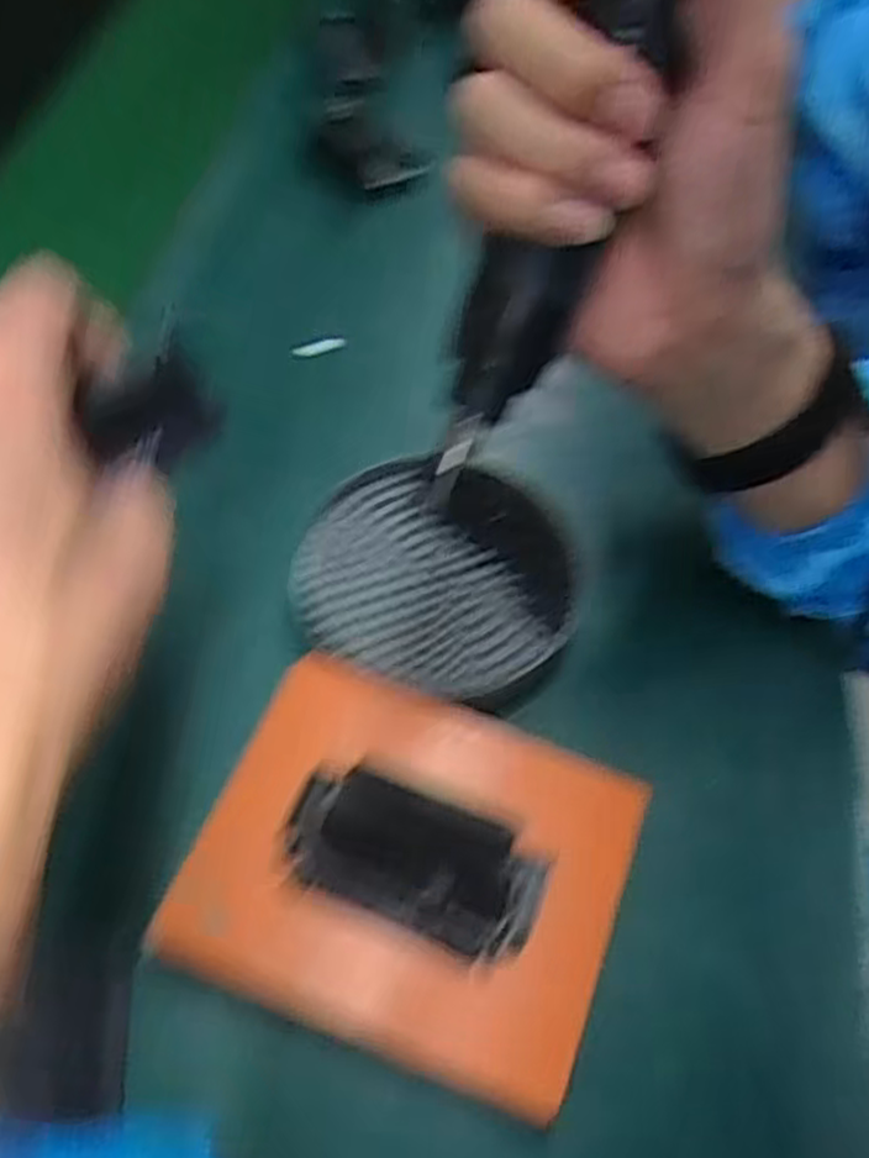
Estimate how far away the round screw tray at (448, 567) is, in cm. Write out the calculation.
Opposite edges: (304, 532), (570, 636)
Actual size ≈ 11.7 cm
Size in pixels = √((570 − 304)² + (636 − 532)²) = 286 px
Focal length ≈ 910 px
Distance from the camera = focal length × actual size ÷ size in pixels = 910 × 11.7 ÷ 286 = 37.2 cm
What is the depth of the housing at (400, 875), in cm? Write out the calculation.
Opposite edges: (295, 804), (537, 914)
Actual size ≈ 9.1 cm
Size in pixels = √((537 − 295)² + (914 − 804)²) = 266 px
Distance from the camera = focal length × actual size ÷ size in pixels = 910 × 9.1 ÷ 266 = 31.1 cm
